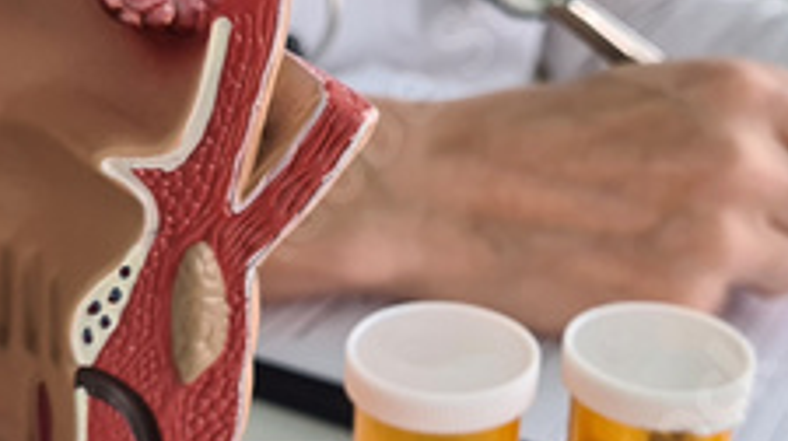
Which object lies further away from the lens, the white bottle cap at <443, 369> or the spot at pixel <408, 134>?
It's the spot at pixel <408, 134>.
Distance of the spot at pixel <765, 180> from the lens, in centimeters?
Maybe 51.8 cm.
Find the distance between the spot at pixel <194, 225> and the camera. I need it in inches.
About 13.0 in.
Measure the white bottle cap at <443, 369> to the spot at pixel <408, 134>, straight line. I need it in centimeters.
Best guess: 14.5 cm.
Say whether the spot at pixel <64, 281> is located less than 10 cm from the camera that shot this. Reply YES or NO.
NO
